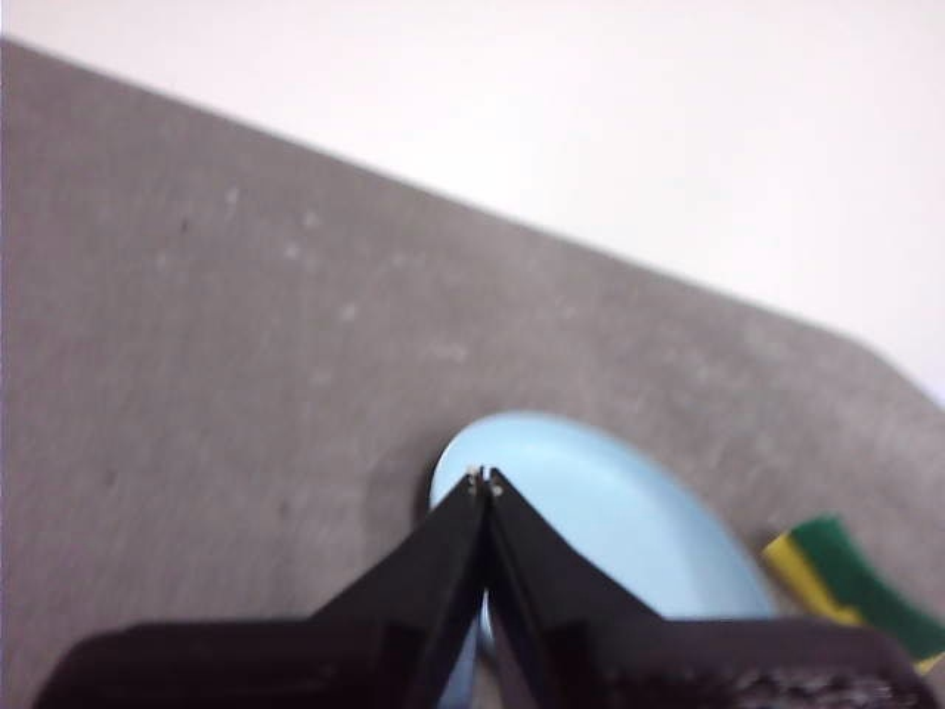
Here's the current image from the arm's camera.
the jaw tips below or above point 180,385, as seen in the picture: below
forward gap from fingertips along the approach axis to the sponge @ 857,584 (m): 0.227
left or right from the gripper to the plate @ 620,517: right
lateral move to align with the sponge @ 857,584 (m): 0.232 to the right
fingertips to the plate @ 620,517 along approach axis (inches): 9.4
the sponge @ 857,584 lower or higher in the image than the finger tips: lower
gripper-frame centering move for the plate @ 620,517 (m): 0.085 to the right and 0.168 down
